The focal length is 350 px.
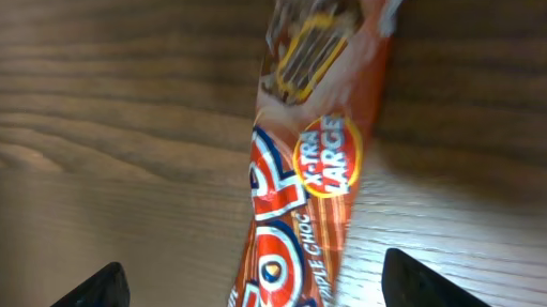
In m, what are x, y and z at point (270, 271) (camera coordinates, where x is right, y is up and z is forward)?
(-0.001, -0.042, 0.122)

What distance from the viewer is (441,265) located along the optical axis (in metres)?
0.128

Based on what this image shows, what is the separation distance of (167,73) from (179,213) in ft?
0.224

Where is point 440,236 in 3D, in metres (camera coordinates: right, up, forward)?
(0.059, -0.030, 0.126)

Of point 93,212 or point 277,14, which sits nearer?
point 277,14

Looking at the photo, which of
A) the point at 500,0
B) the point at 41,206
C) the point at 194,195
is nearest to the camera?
the point at 500,0

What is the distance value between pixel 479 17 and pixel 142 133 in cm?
14.6

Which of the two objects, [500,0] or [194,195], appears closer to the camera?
[500,0]

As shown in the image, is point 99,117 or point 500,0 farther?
point 99,117

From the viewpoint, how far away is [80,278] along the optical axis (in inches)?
8.17

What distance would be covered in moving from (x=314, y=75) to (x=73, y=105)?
0.147 m

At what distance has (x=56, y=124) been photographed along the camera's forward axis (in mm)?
196

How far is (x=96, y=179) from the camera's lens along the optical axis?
18.9 cm

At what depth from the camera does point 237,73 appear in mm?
147

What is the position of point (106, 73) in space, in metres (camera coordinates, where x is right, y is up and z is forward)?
(-0.087, 0.042, 0.175)

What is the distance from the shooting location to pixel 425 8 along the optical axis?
0.118 meters

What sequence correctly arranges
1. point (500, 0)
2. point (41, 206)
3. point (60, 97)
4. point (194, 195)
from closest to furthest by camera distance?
1. point (500, 0)
2. point (194, 195)
3. point (60, 97)
4. point (41, 206)

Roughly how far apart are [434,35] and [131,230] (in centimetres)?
16.7

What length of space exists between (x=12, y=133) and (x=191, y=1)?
6.25 inches

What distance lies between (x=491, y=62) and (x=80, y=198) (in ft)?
0.681

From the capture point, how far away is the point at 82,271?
0.205 meters

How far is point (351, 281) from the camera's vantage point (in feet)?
0.464

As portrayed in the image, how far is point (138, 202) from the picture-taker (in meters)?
0.179
